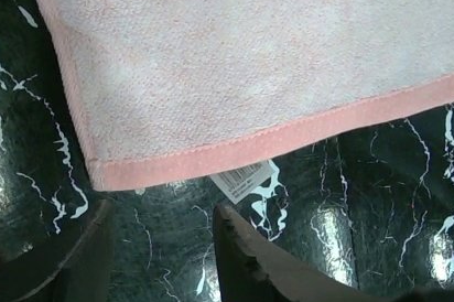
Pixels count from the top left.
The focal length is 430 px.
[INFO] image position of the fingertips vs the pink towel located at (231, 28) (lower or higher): Lower.
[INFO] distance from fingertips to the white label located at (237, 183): 9.2 cm.
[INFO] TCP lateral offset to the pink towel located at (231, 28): Right: 2.9 cm.
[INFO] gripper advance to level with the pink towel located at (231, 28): 8.6 cm.
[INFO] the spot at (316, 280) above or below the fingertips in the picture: Below.
